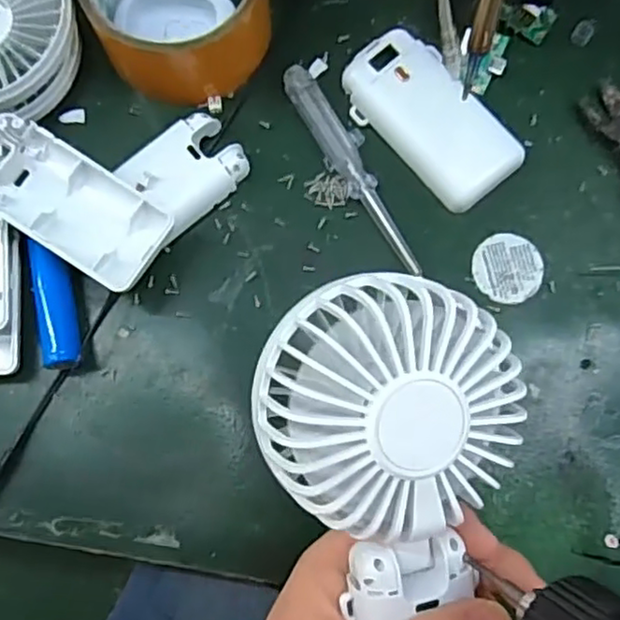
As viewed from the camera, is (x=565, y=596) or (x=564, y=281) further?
(x=564, y=281)

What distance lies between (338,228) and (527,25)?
0.137 meters

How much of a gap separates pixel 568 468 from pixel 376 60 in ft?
0.707

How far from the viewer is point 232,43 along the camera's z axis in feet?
1.104

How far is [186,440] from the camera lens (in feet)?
1.014

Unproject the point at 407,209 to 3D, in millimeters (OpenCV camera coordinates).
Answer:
(47, -48, 330)

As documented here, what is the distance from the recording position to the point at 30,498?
1.007ft

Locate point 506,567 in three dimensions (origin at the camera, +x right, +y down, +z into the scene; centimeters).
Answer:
(7.0, 9.2, 23.3)

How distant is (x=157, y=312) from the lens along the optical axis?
326 millimetres

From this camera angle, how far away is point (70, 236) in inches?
12.09

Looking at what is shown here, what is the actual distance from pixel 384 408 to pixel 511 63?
22.7 centimetres

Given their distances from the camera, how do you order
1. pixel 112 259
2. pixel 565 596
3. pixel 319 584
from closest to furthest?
pixel 565 596, pixel 319 584, pixel 112 259

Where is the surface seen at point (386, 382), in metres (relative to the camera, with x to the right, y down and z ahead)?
(0.023, 0.022, 0.200)

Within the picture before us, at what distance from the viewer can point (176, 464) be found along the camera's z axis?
0.308 metres

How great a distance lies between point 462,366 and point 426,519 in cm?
5.0

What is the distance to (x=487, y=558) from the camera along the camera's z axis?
0.764ft

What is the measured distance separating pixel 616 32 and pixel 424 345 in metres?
0.241

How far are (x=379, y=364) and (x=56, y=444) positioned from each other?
0.612ft

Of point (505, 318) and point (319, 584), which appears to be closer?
point (319, 584)

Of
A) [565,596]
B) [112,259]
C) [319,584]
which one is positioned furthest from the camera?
[112,259]

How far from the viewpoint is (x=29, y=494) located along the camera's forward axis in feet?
1.007

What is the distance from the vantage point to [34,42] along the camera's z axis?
332 mm

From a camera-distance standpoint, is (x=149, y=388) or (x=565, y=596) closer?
(x=565, y=596)
